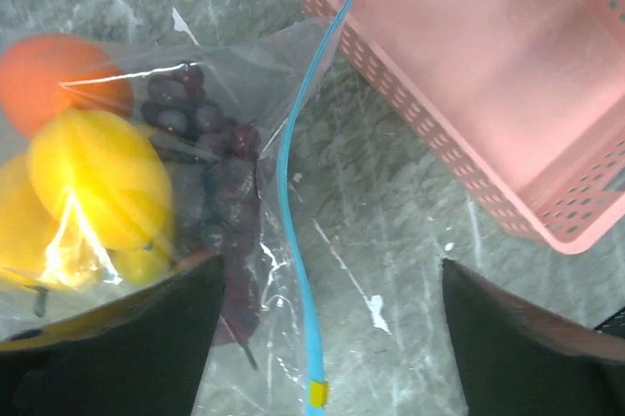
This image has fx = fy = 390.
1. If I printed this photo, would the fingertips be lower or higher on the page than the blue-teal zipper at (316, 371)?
higher
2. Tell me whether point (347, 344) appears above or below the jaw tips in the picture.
below
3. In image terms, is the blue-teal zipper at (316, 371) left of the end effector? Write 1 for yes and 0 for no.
1
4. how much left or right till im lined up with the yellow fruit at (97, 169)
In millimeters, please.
128mm left
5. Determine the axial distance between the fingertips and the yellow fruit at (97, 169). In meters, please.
about 0.068m
